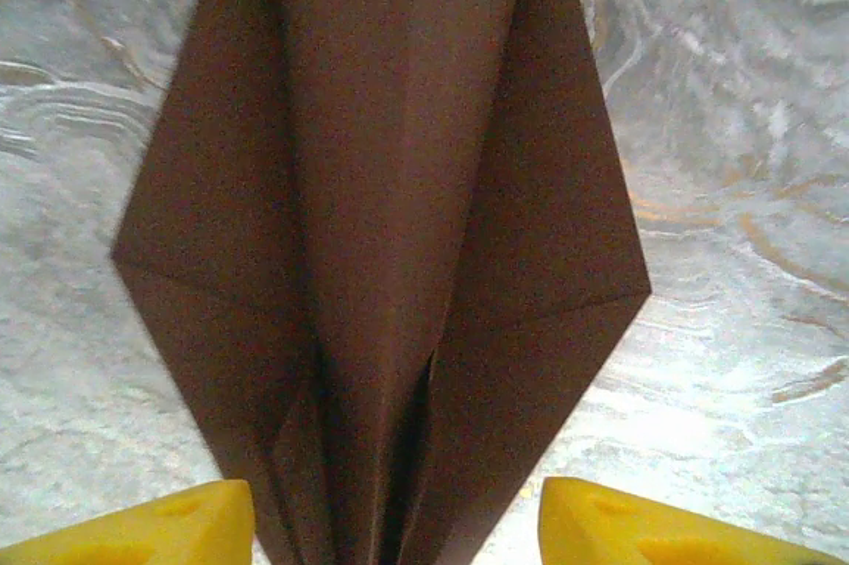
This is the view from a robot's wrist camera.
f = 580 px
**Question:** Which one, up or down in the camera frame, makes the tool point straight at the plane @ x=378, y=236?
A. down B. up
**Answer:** B

